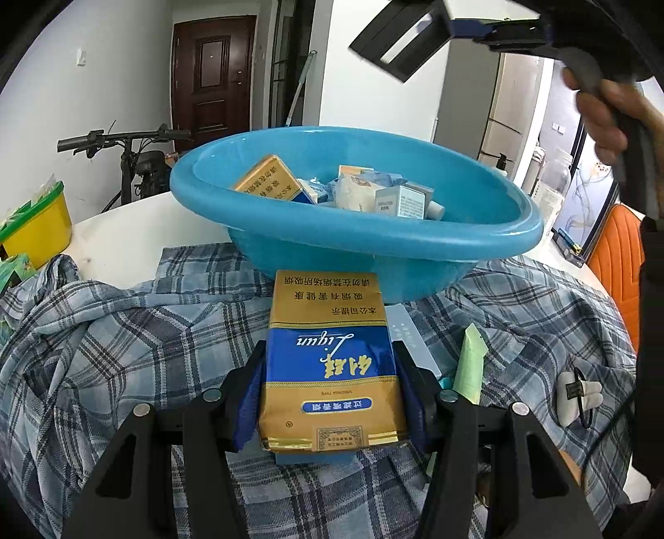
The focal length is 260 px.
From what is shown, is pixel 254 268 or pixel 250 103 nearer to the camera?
pixel 254 268

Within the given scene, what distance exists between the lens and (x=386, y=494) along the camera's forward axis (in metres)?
0.100

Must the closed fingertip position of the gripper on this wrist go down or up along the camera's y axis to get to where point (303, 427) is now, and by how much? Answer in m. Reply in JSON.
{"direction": "down", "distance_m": 0.018}

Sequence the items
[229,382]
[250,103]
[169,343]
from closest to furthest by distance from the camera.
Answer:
[229,382] < [169,343] < [250,103]

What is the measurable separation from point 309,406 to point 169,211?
0.339 meters

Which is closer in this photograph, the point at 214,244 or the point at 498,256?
the point at 498,256

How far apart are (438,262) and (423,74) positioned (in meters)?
1.888

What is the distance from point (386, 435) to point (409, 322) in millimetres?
103

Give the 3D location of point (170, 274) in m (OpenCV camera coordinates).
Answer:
(-0.151, -0.006, 0.206)

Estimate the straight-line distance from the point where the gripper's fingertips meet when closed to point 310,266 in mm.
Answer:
47

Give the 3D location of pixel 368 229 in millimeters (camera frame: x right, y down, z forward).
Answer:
(14, -19, 94)

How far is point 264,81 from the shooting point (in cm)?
228.3

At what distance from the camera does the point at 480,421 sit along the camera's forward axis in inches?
2.54

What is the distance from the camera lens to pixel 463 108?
1287 mm

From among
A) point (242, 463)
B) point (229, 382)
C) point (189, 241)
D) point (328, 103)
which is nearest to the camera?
point (229, 382)

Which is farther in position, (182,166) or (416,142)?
(416,142)

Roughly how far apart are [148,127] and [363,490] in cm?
279.6

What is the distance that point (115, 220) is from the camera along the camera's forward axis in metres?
0.280

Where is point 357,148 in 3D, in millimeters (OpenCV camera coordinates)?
(40, -201, 349)

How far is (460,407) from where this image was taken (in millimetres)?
68

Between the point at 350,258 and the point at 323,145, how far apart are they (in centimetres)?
28.3

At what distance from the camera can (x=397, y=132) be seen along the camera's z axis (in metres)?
1.520

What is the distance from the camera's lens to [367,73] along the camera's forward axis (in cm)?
116.0

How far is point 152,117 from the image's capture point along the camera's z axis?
1.715 meters

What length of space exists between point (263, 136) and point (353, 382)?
1.044 feet

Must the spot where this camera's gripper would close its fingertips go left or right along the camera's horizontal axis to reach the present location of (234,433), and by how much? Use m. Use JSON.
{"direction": "left", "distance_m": 0.030}

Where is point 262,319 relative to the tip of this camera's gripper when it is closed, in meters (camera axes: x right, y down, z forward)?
(-0.051, -0.006, 0.050)
